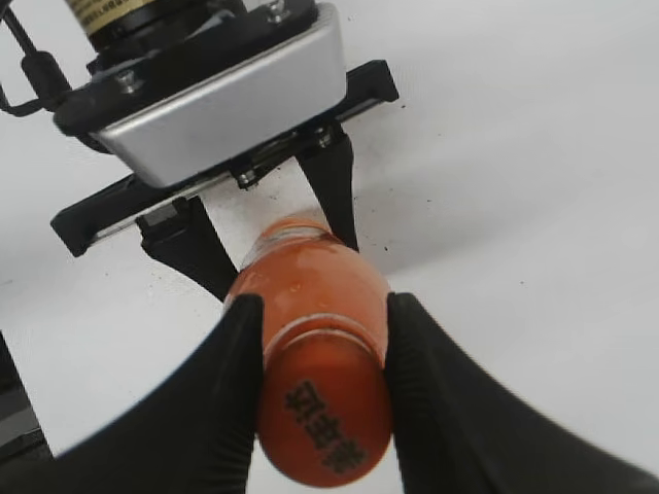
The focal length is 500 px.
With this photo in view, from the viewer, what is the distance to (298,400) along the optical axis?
0.339ft

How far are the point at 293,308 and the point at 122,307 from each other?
240 millimetres

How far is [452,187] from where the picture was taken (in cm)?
35.4

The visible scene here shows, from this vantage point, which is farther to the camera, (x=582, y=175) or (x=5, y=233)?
(x=582, y=175)

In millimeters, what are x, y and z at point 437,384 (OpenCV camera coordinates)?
(17, 25, 80)

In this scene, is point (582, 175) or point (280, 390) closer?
point (280, 390)

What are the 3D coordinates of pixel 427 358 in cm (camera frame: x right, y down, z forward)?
(1.7, 2.3, 8.7)

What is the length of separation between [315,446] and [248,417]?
16 mm

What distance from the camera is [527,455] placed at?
2.43 inches

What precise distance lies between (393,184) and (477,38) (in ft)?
0.378

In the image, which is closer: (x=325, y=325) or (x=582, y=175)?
(x=325, y=325)

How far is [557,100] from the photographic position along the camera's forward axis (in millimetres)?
357

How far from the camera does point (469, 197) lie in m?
0.355

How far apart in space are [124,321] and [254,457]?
0.421 feet

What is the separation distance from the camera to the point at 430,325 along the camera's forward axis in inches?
3.96

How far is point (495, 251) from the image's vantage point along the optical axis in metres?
0.359

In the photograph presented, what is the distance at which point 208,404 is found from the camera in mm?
75

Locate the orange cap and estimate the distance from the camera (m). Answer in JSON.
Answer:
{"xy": [324, 411], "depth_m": 0.103}
